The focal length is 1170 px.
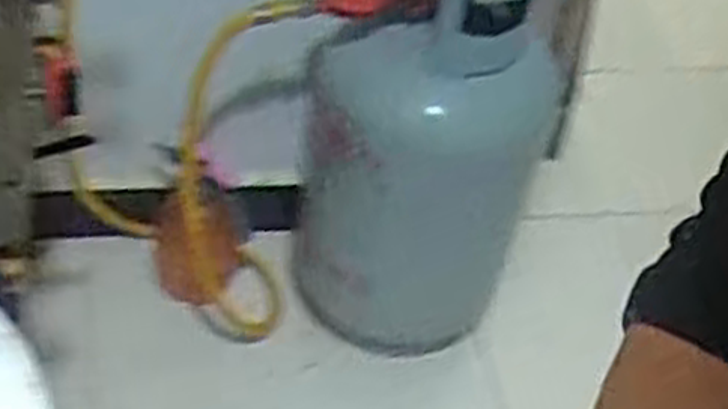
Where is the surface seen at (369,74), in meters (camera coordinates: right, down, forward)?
(0.007, -0.175, 1.581)

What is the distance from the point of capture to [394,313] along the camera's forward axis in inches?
70.63

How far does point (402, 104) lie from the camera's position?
1.595 meters

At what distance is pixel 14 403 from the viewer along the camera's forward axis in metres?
0.678

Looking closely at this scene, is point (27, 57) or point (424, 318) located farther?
point (424, 318)

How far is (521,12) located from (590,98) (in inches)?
37.57

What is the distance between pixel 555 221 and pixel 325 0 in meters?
0.855

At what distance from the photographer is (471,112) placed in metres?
1.658

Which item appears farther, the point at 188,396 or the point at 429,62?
the point at 188,396

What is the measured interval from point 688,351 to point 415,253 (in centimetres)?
130.7

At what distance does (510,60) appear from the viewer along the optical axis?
1.690 metres

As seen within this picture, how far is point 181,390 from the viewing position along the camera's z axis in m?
1.791

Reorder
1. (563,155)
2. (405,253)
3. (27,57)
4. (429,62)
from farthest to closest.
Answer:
(563,155) > (405,253) > (429,62) > (27,57)

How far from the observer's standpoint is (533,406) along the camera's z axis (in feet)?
6.807

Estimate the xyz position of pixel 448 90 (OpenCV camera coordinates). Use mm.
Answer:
(115, -155, 1614)

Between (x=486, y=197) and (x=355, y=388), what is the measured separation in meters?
0.369

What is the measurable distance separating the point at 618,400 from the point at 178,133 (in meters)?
1.656

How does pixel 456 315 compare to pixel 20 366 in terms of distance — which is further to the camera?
pixel 456 315

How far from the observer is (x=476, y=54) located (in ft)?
5.300

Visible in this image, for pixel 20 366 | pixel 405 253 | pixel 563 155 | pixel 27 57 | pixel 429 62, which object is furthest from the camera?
pixel 563 155

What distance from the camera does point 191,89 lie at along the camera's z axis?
1960 millimetres

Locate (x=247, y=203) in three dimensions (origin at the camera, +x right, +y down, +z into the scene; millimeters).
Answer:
(-196, -1, 1961)

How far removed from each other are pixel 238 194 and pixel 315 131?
0.174 metres
